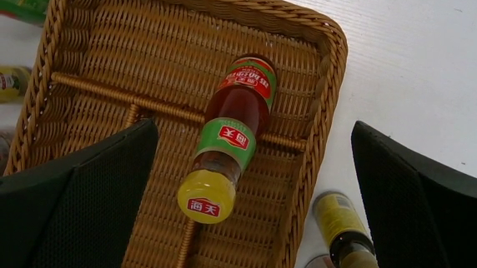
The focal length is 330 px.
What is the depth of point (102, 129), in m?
0.369
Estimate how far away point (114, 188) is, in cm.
10.9
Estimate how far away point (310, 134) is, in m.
0.311
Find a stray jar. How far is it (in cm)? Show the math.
Pixel: (238, 112)
Edge pixels: (203, 128), (254, 149)
Span in the image = sqrt((254 - 203)**2 + (149 - 128)**2) = 55 px
Actual span ~ 4.0 cm
Depth = focal length * actual span / span in the image = 330 * 4.0 / 55 = 24.0 cm
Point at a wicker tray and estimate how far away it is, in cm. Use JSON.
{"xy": [142, 40], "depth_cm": 36.9}
